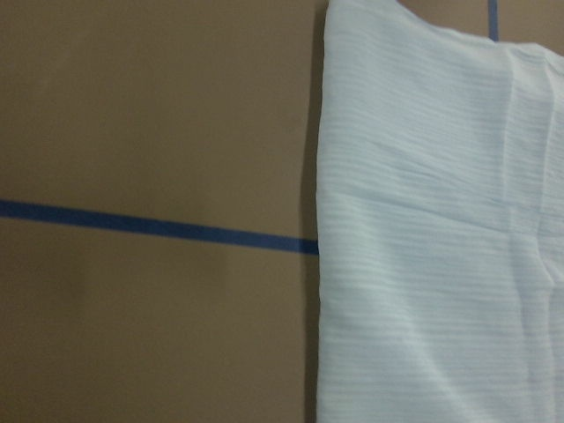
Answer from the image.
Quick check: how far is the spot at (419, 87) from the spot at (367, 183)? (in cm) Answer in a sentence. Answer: In the real scene, the spot at (419, 87) and the spot at (367, 183) are separated by 9.2 centimeters, point to point.
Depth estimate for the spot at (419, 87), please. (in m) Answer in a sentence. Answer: Along the camera's viewing axis, the spot at (419, 87) is 0.303 meters out.
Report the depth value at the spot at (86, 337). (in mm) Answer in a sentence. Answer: The spot at (86, 337) has a depth from the camera of 216 millimeters.
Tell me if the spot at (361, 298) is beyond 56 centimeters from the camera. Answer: No
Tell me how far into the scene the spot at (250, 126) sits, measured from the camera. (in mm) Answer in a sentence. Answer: The spot at (250, 126) sits 262 millimeters from the camera.
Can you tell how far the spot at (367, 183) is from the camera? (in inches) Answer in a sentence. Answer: Along the camera's viewing axis, the spot at (367, 183) is 10.7 inches out.
